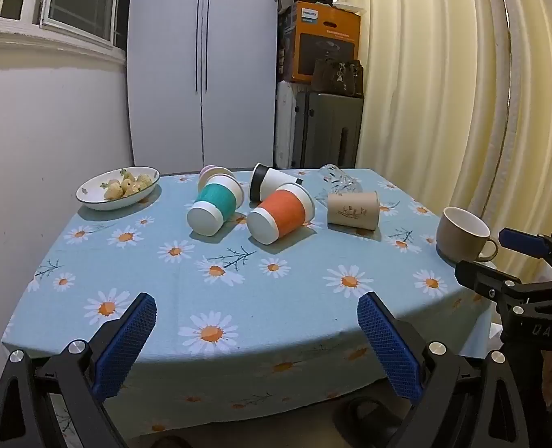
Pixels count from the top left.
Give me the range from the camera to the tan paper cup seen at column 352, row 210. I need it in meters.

Somewhere near 0.402 meters.

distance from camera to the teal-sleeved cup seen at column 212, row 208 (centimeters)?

Depth: 36.2 centimeters.

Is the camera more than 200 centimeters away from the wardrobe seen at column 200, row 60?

No.

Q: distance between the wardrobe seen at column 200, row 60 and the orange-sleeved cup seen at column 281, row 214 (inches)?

My estimate is 58.9 inches.

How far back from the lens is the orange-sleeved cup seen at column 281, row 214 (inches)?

The depth is 14.2 inches.

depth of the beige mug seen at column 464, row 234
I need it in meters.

Maybe 0.316 meters.

